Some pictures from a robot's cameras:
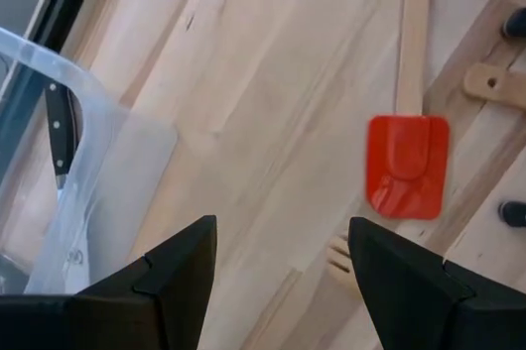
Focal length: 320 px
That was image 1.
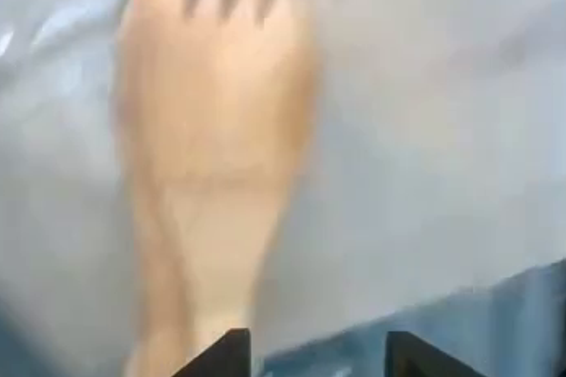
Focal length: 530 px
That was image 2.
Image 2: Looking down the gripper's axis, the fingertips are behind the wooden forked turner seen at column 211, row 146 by 11 cm.
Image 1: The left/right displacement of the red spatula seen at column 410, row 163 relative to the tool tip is 12 cm right.
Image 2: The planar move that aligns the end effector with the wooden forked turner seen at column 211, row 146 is 3 cm left and 3 cm up.
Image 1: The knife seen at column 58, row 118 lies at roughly 31 cm from the camera.
